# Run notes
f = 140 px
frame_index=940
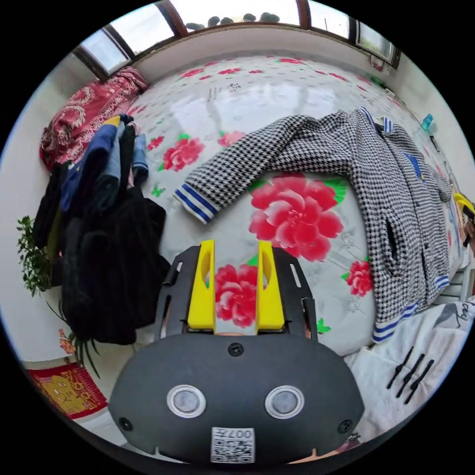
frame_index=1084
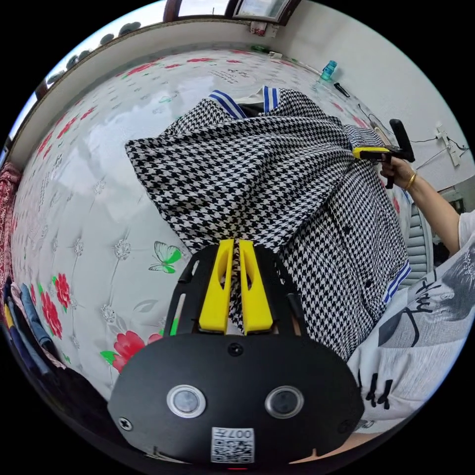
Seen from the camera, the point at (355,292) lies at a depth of 7.7 inches.
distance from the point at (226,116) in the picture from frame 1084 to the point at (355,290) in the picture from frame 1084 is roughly 15.9 inches
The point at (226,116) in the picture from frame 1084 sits 7.7 inches from the camera.
